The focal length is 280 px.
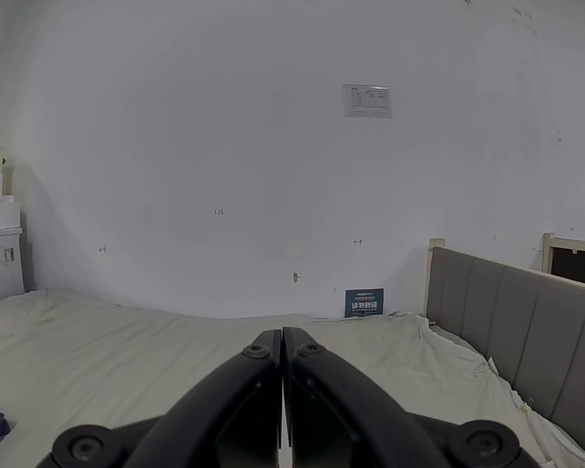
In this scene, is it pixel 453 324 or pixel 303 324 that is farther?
pixel 303 324

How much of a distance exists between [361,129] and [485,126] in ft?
2.276

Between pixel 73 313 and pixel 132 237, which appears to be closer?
pixel 73 313

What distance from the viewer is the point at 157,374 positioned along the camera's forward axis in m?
0.667

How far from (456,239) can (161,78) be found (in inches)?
64.64

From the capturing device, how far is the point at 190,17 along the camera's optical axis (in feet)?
3.643

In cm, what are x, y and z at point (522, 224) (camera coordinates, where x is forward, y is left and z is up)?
(118.6, -123.9, 2.4)

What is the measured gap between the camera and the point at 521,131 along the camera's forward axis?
114.3 cm

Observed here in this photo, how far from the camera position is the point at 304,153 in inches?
46.31

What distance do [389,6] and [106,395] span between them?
6.445ft

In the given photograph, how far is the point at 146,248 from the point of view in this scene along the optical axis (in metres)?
1.213

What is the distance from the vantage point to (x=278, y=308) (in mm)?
1227

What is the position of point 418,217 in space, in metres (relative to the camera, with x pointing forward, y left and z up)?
(1.194, -0.571, 0.066)

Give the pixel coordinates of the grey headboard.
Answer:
(572, 368)

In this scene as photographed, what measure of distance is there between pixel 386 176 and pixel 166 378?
1126mm

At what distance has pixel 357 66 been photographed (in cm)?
113.8

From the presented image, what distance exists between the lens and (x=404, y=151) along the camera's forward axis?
1.171m

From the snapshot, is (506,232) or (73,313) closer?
(73,313)
